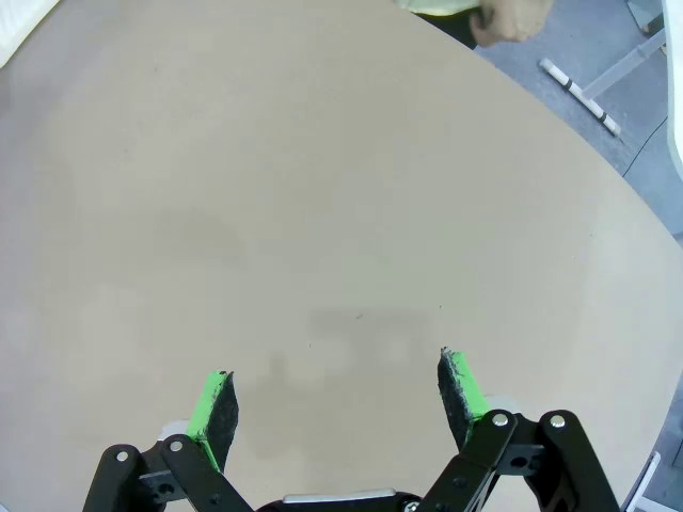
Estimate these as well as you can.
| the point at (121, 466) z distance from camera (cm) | 8 |
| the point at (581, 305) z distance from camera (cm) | 30 |
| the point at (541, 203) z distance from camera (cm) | 30 |
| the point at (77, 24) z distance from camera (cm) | 26 |
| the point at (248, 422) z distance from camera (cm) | 25 |
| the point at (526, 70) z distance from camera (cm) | 115 |
